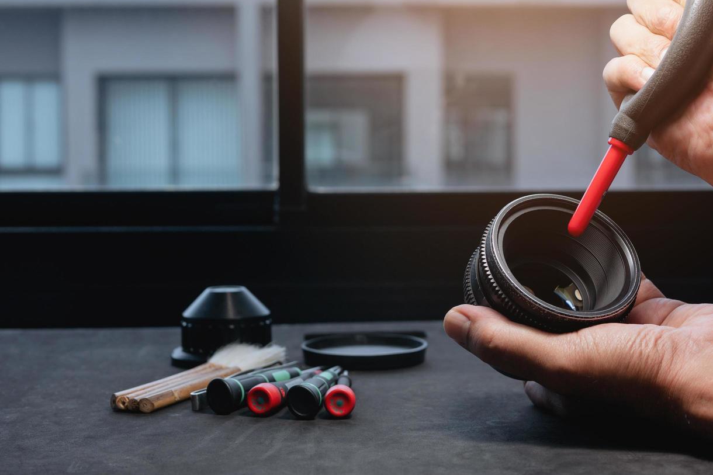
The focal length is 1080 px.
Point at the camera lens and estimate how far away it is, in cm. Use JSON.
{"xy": [553, 267], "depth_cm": 45.4}
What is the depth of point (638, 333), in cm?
39.7
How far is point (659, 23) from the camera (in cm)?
43.2
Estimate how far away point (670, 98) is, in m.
0.41
